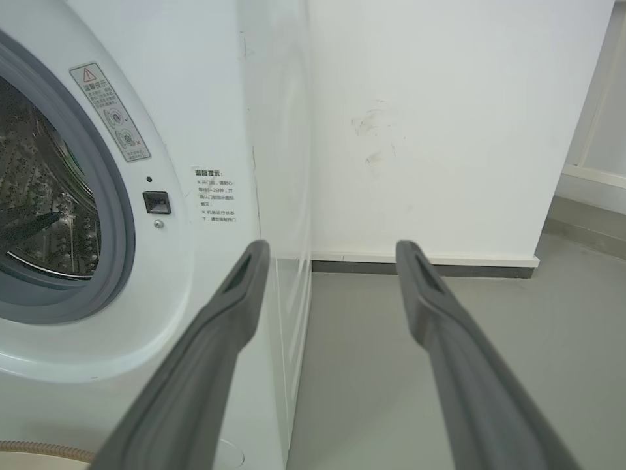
Prompt: Of the two, the surface at (x=583, y=216) and the surface at (x=280, y=424), which is closest to the camera?
Response: the surface at (x=280, y=424)

Prompt: Of the two, the surface at (x=31, y=408) and the surface at (x=295, y=390), which is closest to the camera?
Response: the surface at (x=31, y=408)

Prompt: Of the two, the surface at (x=275, y=325) and the surface at (x=260, y=96), which is closest to the camera?
Response: the surface at (x=260, y=96)

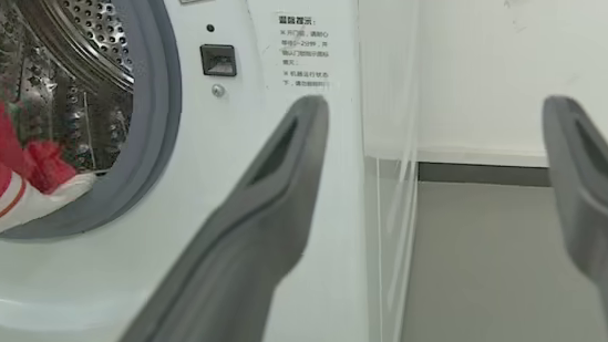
Prompt: Of the two, the surface at (x=291, y=208) and the surface at (x=174, y=6), which is closest to the camera?
Response: the surface at (x=291, y=208)

Prompt: Of the two, the surface at (x=51, y=224) and the surface at (x=147, y=112), which is closest to the camera?
Response: the surface at (x=147, y=112)

Prompt: Of the two, the surface at (x=152, y=69) and the surface at (x=487, y=171), which is closest to the camera?
Response: the surface at (x=152, y=69)

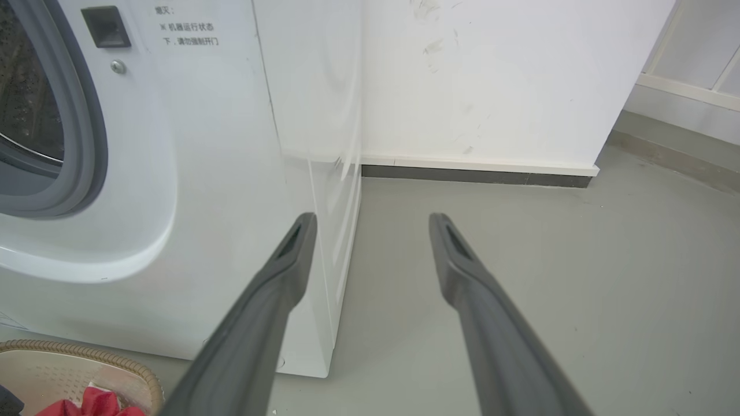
Prompt: Of the two, the surface at (x=282, y=80) and the surface at (x=592, y=274), which is closest to the camera?
Response: the surface at (x=282, y=80)

Prompt: Of the two, the surface at (x=630, y=199) and the surface at (x=474, y=39), which is closest to the camera?
Response: the surface at (x=474, y=39)

Prompt: Of the two, the surface at (x=128, y=394) and the surface at (x=636, y=18), which is closest to the camera?
Response: the surface at (x=128, y=394)

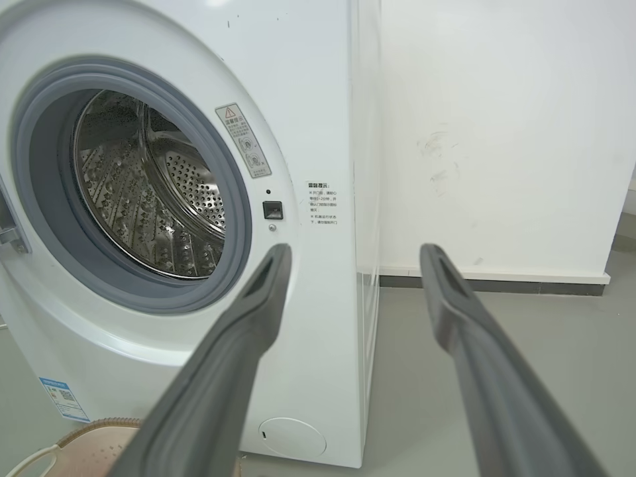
Prompt: Of the two, the surface at (x=492, y=297) and the surface at (x=351, y=108), which is closest to the camera?
Response: the surface at (x=351, y=108)

Prompt: Of the two, the surface at (x=541, y=61) and the surface at (x=193, y=334), which is closest to the camera?
Response: the surface at (x=193, y=334)

Prompt: Of the two, the surface at (x=544, y=287) and the surface at (x=336, y=257), which is closest to the camera?
Response: the surface at (x=336, y=257)

